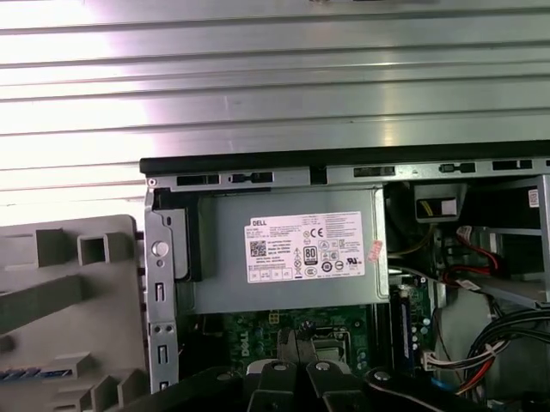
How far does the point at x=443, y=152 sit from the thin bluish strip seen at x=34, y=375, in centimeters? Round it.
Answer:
approximately 43 cm
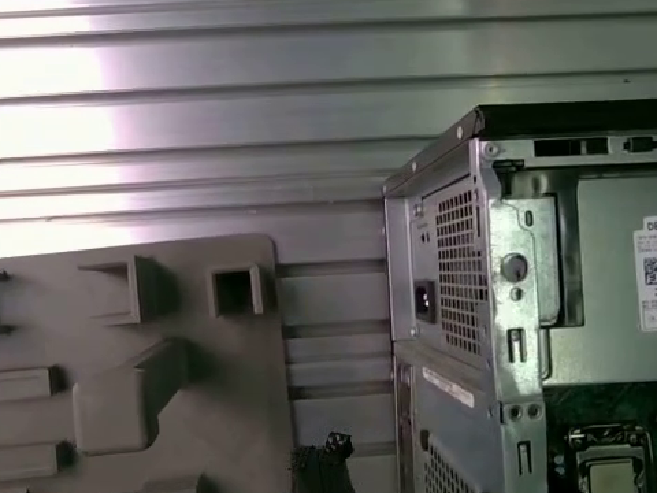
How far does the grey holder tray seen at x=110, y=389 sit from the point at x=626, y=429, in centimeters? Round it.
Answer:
approximately 32 cm
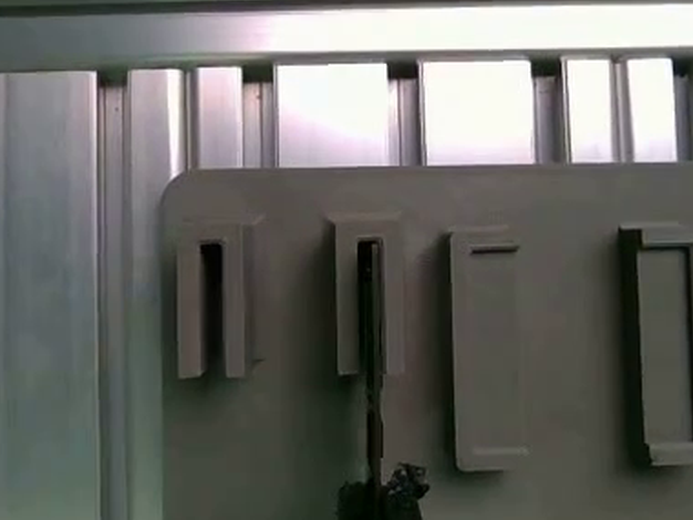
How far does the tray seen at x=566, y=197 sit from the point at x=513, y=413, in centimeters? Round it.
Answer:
approximately 6 cm
